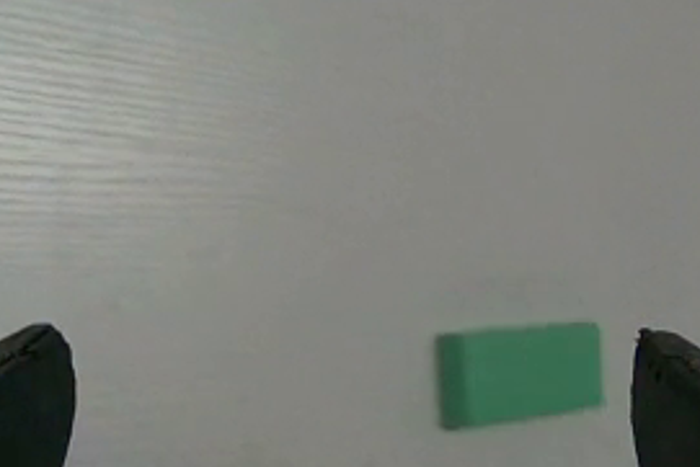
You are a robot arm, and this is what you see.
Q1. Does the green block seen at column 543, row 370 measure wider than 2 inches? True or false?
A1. False.

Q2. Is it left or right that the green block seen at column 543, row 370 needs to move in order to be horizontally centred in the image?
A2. Left.

